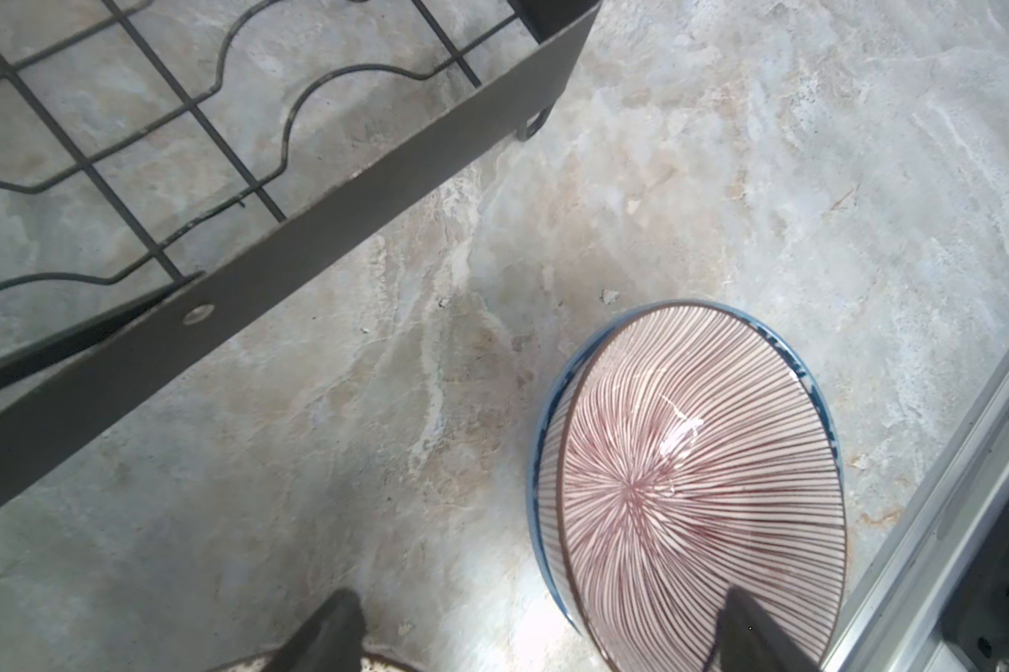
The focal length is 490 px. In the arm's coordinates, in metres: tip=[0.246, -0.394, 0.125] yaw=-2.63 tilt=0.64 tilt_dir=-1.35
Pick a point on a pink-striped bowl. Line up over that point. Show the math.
Pink-striped bowl: at (686, 499)
Spot straight below the gripper: (478, 506)
Gap right in the picture ≈ 0.080 m
Gap up in the picture ≈ 0.003 m
Picture right, in the arm's axes = (cos(yaw), sin(yaw)) = (cos(-2.63), sin(-2.63)) = (-0.872, -0.490)
Picture up, in the arm's axes = (-sin(yaw), cos(yaw)) = (0.490, -0.872)
Move = gap right × picture right + gap up × picture up = 0.080 × (-0.872, -0.490) + 0.003 × (0.490, -0.872) = (-0.068, -0.042) m
New position = tip + move = (0.246, -0.394) + (-0.068, -0.042) = (0.178, -0.436) m
Length of the move = √((-0.068)² + (-0.042)²) = 0.080 m
Lined up to begin with (within 0.02 m)? 0.080 ≥ 0.02, so no
